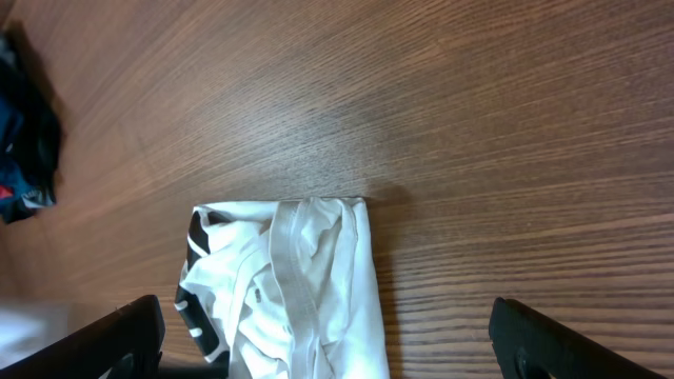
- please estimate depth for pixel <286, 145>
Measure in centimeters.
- Roughly 30cm.
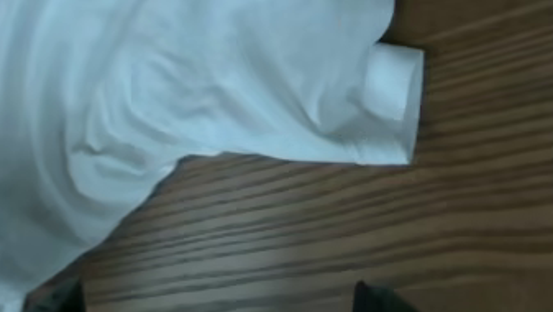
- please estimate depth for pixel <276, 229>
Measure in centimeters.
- Roughly 35cm.
